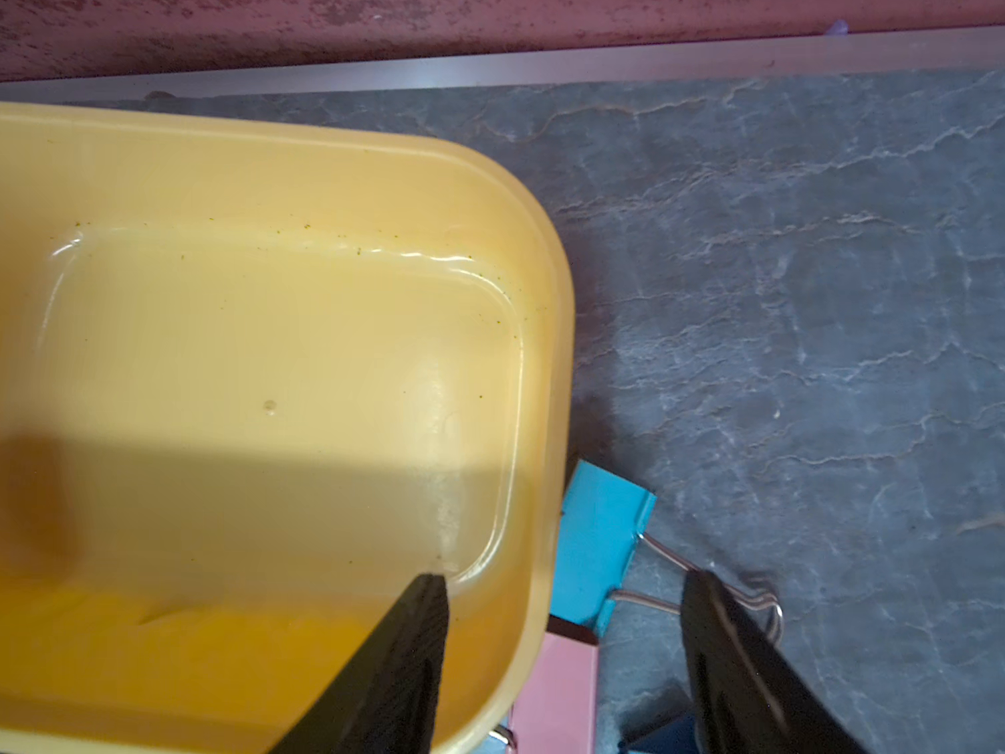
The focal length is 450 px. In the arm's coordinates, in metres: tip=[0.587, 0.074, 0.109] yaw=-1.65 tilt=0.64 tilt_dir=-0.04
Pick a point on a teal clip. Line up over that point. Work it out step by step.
Teal clip: at (603, 542)
Where the gripper would land: (565, 531)
Gap right in the picture ≈ 0.013 m
Gap up in the picture ≈ -0.004 m
Picture right, in the arm's axes = (cos(yaw), sin(yaw)) = (cos(-1.65), sin(-1.65)) = (-0.079, -0.997)
Picture up, in the arm's axes = (-sin(yaw), cos(yaw)) = (0.997, -0.079)
Move = gap right × picture right + gap up × picture up = 0.013 × (-0.079, -0.997) + (-0.004) × (0.997, -0.079) = (-0.005, -0.013) m
Target = tip + move = (0.587, 0.074) + (-0.005, -0.013) = (0.582, 0.061) m
Distance to move = √((-0.005)² + (-0.013)²) = 0.014 m
Lined up before moving (within 0.02 m)? 0.014 < 0.02, so yes
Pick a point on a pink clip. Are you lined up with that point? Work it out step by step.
Pink clip: at (562, 687)
Where the gripper would land: (565, 531)
Gap right in the picture ≈ -0.002 m
Gap up in the picture ≈ -0.049 m
Picture right, in the arm's axes = (cos(yaw), sin(yaw)) = (cos(-1.65), sin(-1.65)) = (-0.079, -0.997)
Picture up, in the arm's axes = (-sin(yaw), cos(yaw)) = (0.997, -0.079)
Move = gap right × picture right + gap up × picture up = -0.002 × (-0.079, -0.997) + (-0.049) × (0.997, -0.079) = (-0.049, 0.006) m
Target = tip + move = (0.587, 0.074) + (-0.049, 0.006) = (0.538, 0.080) m
Distance to move = √((-0.049)² + 0.006²) = 0.049 m
Lined up (within 0.02 m)? 0.049 ≥ 0.02, so no
